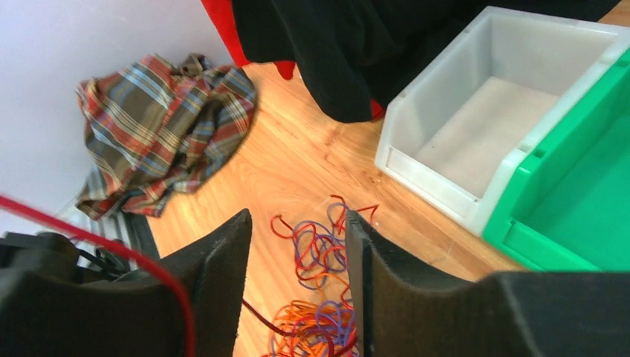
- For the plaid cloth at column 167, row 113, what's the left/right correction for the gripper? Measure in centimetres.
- left 20.1 cm
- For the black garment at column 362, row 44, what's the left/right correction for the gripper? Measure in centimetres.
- right 4.5 cm
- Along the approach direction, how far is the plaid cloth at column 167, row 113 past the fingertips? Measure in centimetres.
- 28.0 cm
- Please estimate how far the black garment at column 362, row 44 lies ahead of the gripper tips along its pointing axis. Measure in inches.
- 6.3 in
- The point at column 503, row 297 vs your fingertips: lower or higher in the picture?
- lower
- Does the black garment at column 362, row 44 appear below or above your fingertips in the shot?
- above
